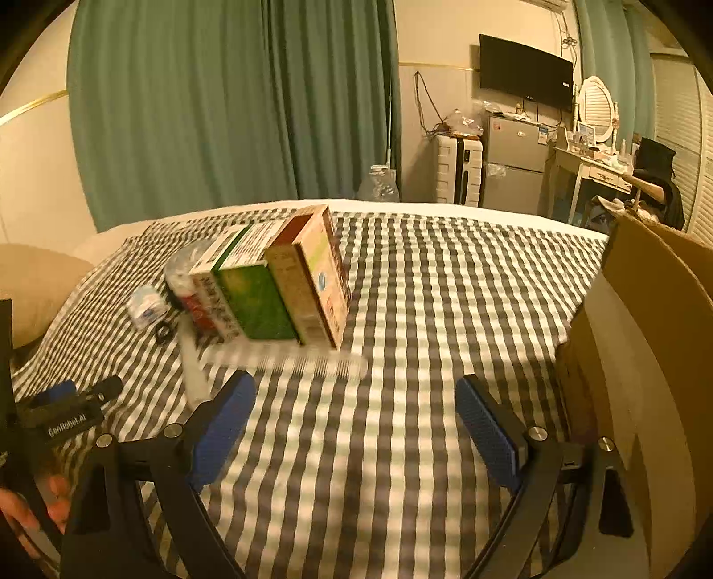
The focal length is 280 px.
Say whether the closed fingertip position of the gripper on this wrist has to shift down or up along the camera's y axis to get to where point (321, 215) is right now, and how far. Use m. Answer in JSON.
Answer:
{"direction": "up", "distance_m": 0.102}

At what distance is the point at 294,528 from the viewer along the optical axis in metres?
0.123

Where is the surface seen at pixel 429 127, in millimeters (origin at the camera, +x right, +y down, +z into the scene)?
(505, -1176, 1575)

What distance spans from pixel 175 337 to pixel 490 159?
5.383ft

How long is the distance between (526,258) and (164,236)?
0.642 m

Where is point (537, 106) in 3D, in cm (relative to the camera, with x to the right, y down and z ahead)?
(125.3, -132.7, 123.2)

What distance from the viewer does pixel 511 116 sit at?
114.2 cm

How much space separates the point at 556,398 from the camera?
171mm

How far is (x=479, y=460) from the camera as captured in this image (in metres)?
0.149

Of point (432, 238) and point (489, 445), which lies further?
point (432, 238)

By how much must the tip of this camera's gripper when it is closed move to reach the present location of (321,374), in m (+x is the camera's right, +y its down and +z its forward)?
(-0.029, 0.025, 0.088)

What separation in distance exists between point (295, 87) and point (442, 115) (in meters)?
1.081

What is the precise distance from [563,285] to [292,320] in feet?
1.035

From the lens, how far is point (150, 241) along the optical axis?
0.457 m

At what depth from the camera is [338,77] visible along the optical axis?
1487 mm

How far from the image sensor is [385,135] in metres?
1.706

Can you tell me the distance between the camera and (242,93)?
50.28 inches

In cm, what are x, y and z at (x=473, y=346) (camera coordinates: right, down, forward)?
(10.3, 4.2, 22.5)

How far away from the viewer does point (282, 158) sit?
186.9 cm

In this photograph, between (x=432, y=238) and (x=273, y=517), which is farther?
(x=432, y=238)

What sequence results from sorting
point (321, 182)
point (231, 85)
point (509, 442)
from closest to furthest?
point (509, 442) < point (231, 85) < point (321, 182)

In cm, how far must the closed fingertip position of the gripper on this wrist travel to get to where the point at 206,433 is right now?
7.8

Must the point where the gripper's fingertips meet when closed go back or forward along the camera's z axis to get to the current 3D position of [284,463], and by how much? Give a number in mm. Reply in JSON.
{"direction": "forward", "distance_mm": 30}

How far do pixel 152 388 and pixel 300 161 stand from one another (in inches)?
81.25

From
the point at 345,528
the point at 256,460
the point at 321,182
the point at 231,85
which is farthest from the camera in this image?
the point at 321,182

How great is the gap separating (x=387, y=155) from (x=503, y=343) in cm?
190.0

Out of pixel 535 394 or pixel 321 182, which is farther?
pixel 321 182
